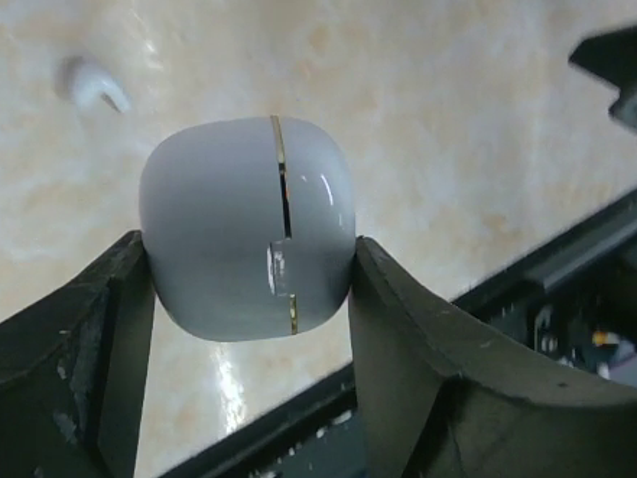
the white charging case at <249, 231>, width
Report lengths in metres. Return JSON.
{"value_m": 0.044}

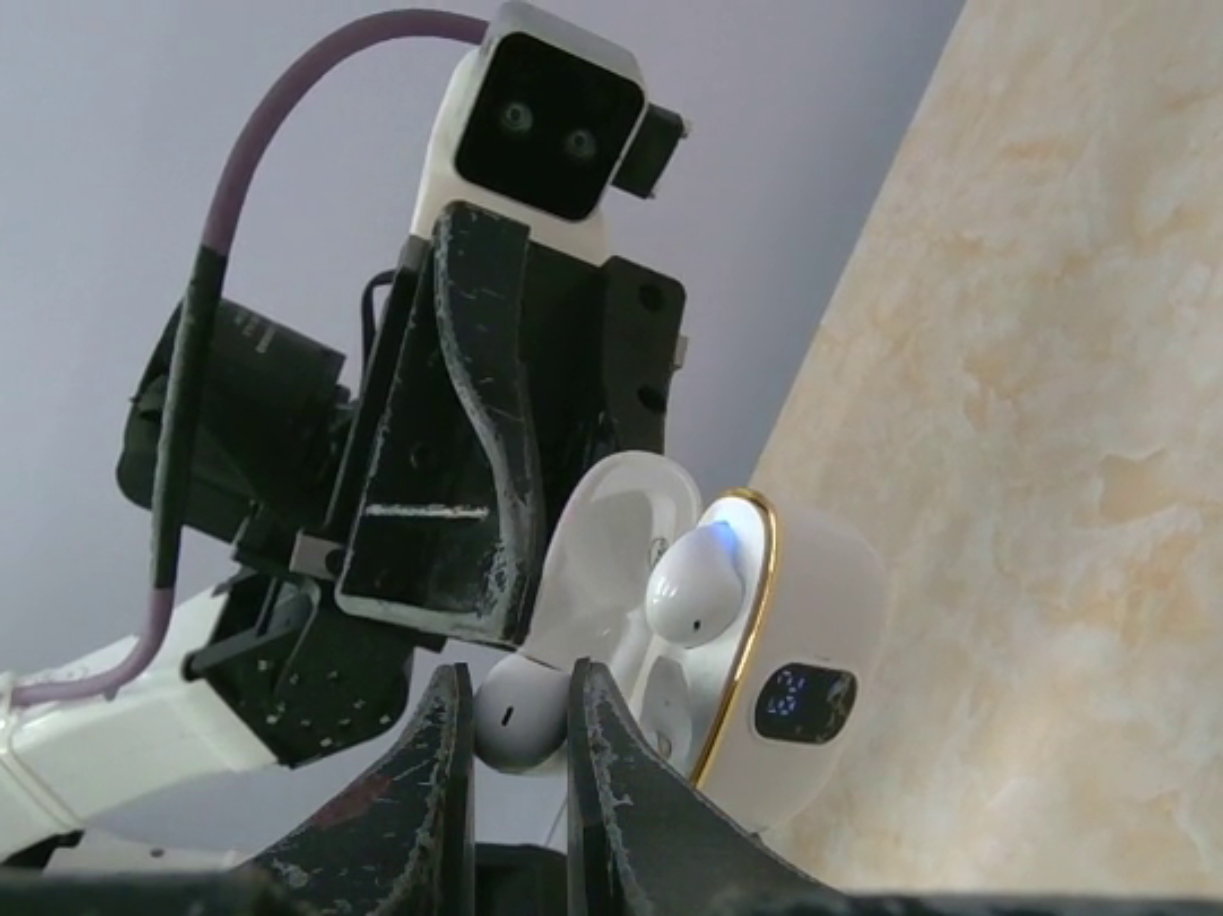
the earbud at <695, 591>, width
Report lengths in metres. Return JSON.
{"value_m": 0.015}

